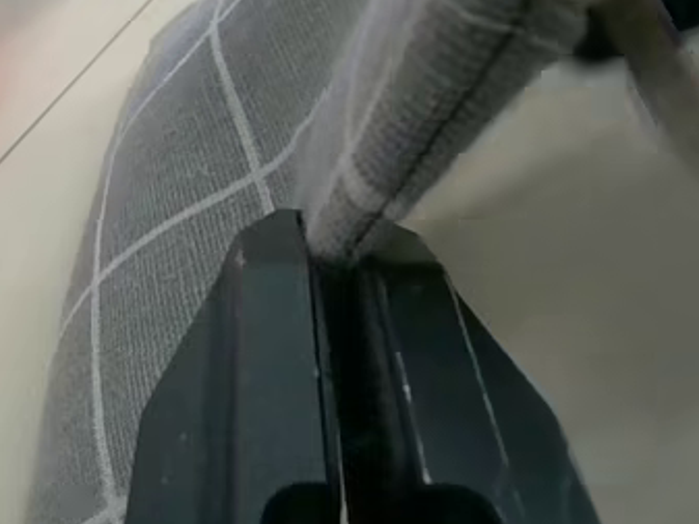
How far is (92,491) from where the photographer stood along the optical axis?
115 mm

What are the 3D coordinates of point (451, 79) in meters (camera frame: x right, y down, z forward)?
(0.008, -0.015, 0.065)

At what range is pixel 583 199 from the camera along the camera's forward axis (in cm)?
14.8

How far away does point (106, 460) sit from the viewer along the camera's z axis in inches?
4.55

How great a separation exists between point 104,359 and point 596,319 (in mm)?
76

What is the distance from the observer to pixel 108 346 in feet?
0.415

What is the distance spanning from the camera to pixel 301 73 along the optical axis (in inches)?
5.17

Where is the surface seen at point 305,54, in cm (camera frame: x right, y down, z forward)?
(-0.7, -3.4, 13.2)

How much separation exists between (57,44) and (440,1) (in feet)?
1.093

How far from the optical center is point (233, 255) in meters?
0.072

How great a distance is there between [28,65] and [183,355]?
0.329m

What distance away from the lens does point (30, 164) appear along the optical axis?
276 millimetres

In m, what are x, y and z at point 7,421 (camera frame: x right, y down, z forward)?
(-0.077, 0.036, 0.179)

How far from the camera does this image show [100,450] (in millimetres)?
117

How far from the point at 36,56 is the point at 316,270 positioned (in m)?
0.330

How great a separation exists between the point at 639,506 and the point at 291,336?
0.065 metres

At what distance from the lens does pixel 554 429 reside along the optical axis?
0.067 meters

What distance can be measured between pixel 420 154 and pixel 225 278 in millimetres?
20
